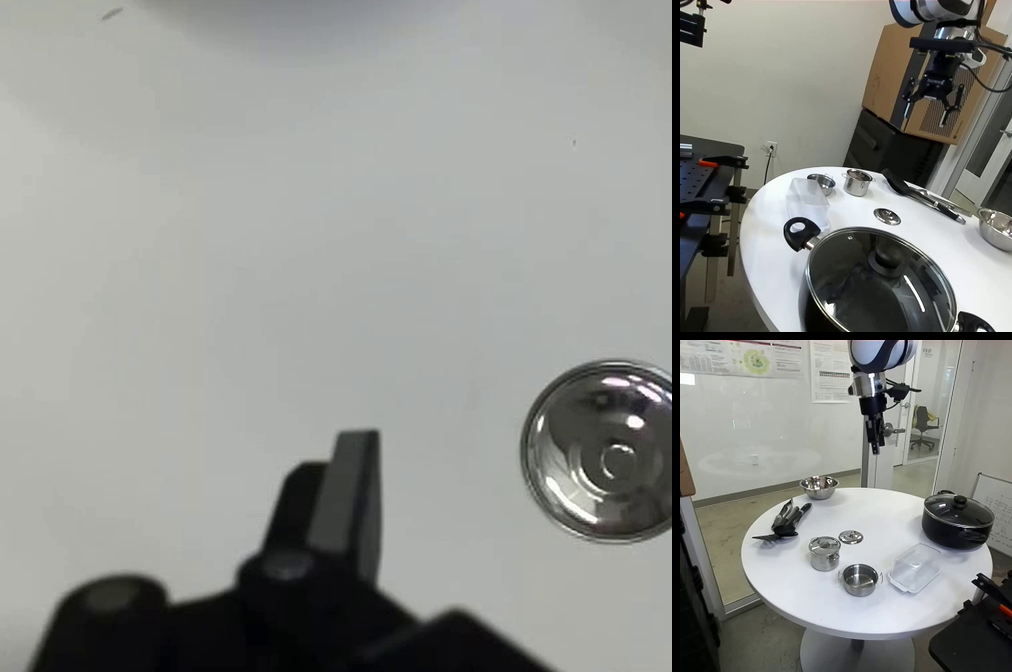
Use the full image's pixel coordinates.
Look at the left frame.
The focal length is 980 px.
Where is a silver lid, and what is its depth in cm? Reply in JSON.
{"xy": [615, 463], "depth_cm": 49.4}
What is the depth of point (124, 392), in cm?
52.4
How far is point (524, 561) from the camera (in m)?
0.508
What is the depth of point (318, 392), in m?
0.509
